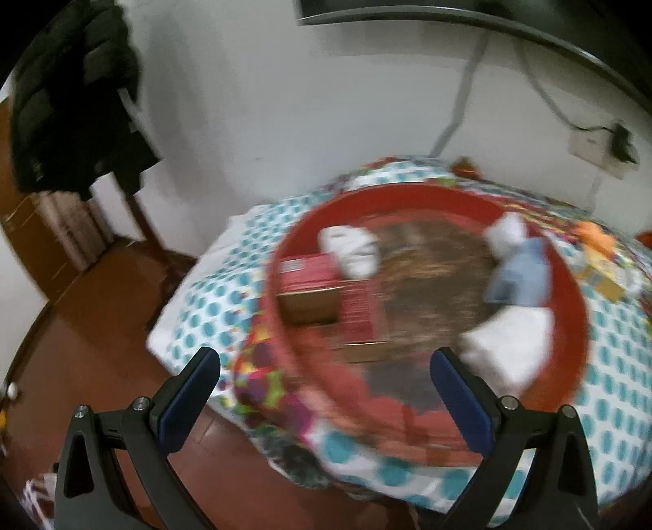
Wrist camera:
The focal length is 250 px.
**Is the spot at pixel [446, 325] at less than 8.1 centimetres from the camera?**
No.

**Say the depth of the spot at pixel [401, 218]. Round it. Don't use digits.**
Thirty-two centimetres.

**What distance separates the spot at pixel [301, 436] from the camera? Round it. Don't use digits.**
Fifteen centimetres.

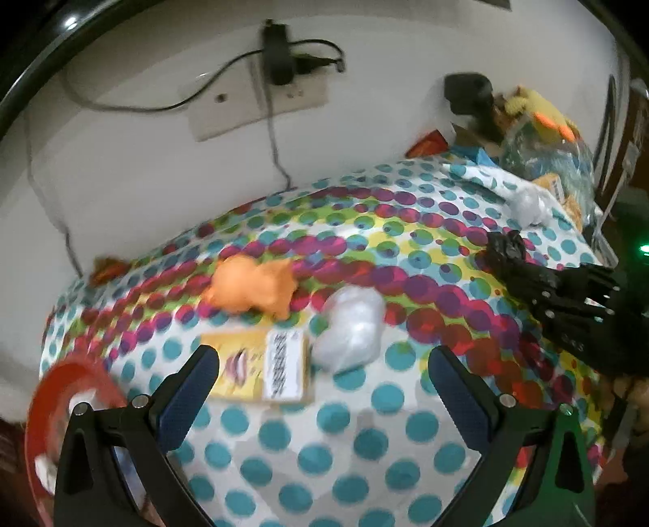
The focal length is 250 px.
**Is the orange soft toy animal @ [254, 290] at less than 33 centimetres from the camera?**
Yes.

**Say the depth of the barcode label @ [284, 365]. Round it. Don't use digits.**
Sixteen centimetres.

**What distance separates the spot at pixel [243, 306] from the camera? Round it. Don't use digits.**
Twenty centimetres.

